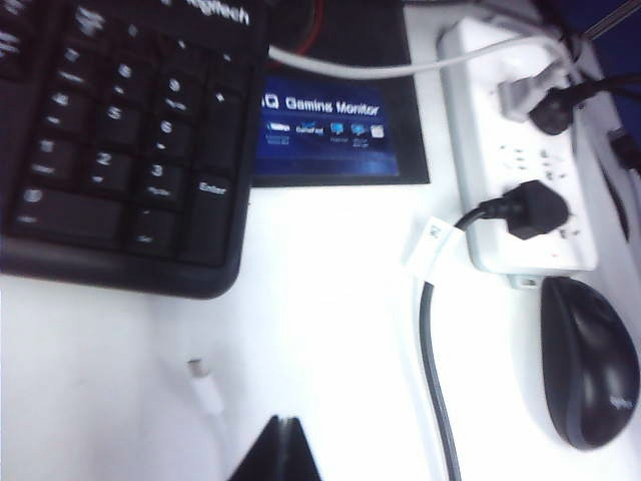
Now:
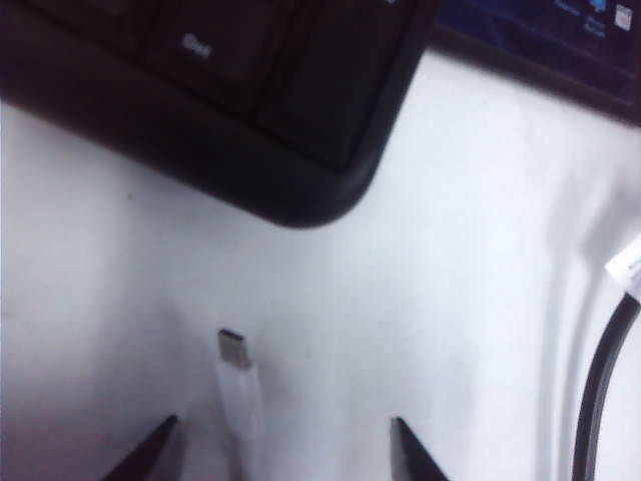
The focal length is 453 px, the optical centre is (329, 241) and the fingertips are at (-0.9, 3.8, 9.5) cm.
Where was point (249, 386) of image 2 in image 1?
[209, 385]
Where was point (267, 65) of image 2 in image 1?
[176, 236]
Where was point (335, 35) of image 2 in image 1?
[202, 214]
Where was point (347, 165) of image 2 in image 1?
[224, 263]
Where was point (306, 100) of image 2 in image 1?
[197, 243]
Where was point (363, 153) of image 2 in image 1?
[230, 256]
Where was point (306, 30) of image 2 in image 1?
[189, 216]
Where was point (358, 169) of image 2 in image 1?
[230, 263]
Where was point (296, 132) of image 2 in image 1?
[197, 257]
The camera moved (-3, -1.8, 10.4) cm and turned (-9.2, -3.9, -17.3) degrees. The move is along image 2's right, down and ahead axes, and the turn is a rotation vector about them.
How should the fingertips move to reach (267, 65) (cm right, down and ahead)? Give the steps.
In image 1: (176, 236)
Lens distortion: small
Corrected for the turn = (176, 236) rotated by (9.2, 3.9, 17.3) degrees = (226, 123)
Shift in y = 123 - 65 = 58 px
Pixels from centre = 123 - 241 = -118 px
Depth = (focal length × move down - pixels from centre × move ahead) / shift = (453 × (-1.8) - (-118) × 10.4) / 58 = (-815.4 - (-1227.2)) / 58 = 411.8 / 58 = 7.1 cm
Right of the camera = (x - centre x) × depth / focal length = (267 - 329) × 7.1 / 453 = -1.0 cm
Down from the camera = (y - centre y) × depth / focal length = (65 - 241) × 7.1 / 453 = -2.8 cm
From the fingertips = (right, down, depth) - fingertips = (-1.0, -2.8, 7.1) - (-0.9, 3.8, 9.5) = (-0.1, -6.6, -2.4) cm
Between the fingers? no
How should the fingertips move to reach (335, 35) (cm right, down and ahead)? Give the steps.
In image 1: (202, 214)
Lens distortion: small
Corrected for the turn = (202, 214) rotated by (9.2, 3.9, 17.3) degrees = (256, 109)
Shift in x = 256 - 335 = -79 px
Pixels from centre = 256 - 329 = -73 px
Depth = (focal length × move right - pixels from centre × move ahead) / shift = (453 × (-3) - (-73) × 10.4) / (-79) = (-1359 - (-759.2)) / (-79) = -599.8 / (-79) = 7.6 cm
Right of the camera = (x - centre x) × depth / focal length = (335 - 329) × 7.6 / 453 = 0.1 cm
Down from the camera = (y - centre y) × depth / focal length = (35 - 241) × 7.6 / 453 = -3.5 cm
From the fingertips = (right, down, depth) - fingertips = (0.1, -3.5, 7.6) - (-0.9, 3.8, 9.5) = (1.0, -7.3, -1.9) cm
Between the fingers? no
